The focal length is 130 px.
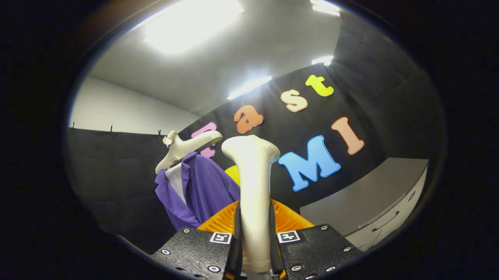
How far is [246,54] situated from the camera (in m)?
1.747

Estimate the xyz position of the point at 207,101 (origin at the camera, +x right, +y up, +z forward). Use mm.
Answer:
(-1095, 1177, 2753)

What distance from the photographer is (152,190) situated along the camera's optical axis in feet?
2.330

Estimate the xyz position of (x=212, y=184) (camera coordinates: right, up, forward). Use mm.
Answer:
(-111, -124, 319)

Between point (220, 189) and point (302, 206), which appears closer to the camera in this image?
point (220, 189)

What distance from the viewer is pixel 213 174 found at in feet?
1.091

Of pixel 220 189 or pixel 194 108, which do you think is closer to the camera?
pixel 220 189

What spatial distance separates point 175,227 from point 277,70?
326.0 centimetres

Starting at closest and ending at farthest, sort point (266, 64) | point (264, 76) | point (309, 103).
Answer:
point (309, 103)
point (266, 64)
point (264, 76)

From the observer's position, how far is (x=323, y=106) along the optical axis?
838mm

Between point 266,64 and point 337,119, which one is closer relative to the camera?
point 337,119

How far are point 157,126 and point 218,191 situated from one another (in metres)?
2.056

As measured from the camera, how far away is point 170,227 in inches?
23.47

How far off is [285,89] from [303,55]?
2223 millimetres

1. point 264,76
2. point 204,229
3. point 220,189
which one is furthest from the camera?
point 264,76

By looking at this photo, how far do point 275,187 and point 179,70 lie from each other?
2.385 m

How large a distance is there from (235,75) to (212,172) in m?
2.600

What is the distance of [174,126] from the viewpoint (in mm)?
2064

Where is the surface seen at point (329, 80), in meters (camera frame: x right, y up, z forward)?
(0.675, 0.651, 0.837)

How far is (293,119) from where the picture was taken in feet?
2.963

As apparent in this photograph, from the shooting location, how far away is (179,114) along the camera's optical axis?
238.1 centimetres

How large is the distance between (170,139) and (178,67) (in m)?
2.006

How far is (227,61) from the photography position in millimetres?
1812
